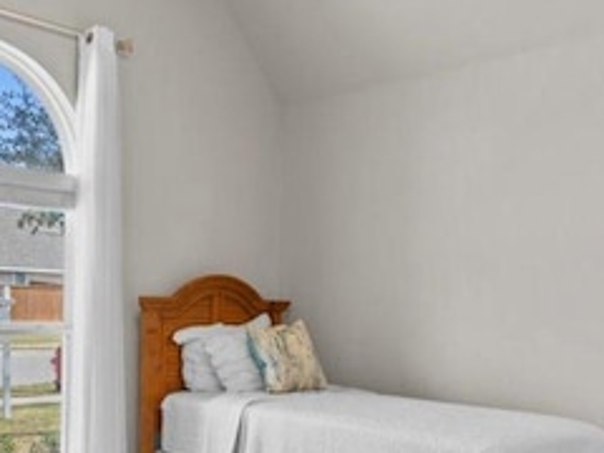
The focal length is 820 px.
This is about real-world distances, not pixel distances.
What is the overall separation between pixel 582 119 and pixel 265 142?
5.76 feet

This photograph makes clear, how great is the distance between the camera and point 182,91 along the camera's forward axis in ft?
14.6

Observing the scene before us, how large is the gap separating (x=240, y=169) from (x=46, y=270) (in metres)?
1.42

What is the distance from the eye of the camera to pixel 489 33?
4.20 meters

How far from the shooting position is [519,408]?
4064mm

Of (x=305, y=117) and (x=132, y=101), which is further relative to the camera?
(x=305, y=117)

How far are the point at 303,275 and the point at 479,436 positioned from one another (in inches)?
77.7

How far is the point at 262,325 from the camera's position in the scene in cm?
416

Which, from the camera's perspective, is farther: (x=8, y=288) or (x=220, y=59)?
(x=220, y=59)

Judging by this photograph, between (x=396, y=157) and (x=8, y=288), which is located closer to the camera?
(x=8, y=288)

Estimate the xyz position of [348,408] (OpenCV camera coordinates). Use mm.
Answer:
(186, 796, 3614)

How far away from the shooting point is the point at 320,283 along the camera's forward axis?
4.84 metres

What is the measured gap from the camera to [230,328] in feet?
13.8

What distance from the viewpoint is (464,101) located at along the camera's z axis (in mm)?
4383

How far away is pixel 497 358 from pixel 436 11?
1701 mm

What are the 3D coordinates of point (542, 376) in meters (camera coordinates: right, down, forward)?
(1.07, 0.70, 4.01)

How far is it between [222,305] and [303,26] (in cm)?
160

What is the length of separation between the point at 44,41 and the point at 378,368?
2.46 m

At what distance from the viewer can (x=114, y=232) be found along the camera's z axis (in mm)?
3802

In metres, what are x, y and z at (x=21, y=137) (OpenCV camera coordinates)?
(-1.32, -0.43, 3.71)

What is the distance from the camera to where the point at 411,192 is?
14.9ft
